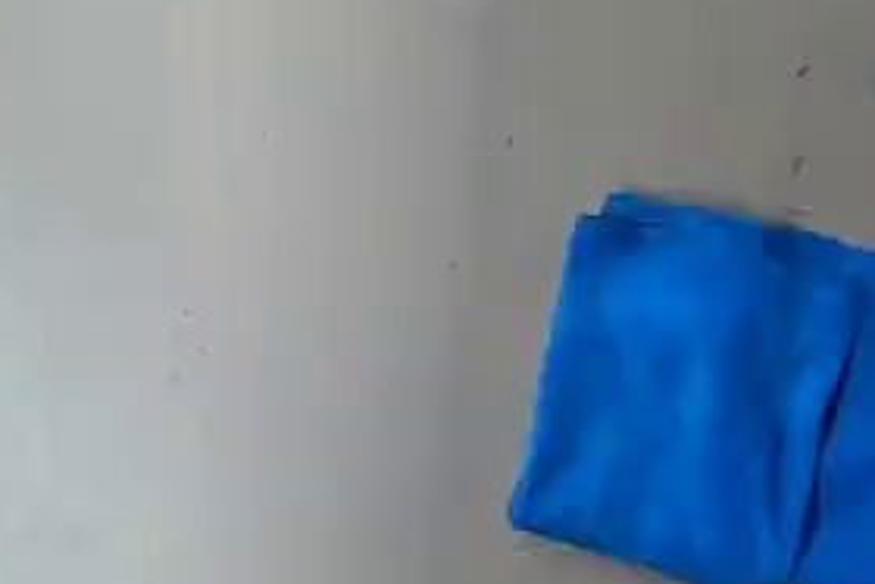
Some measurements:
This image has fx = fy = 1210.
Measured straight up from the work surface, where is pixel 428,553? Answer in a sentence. Its height is 0.0 centimeters.
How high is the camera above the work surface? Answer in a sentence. The camera is at 50.5 centimeters.
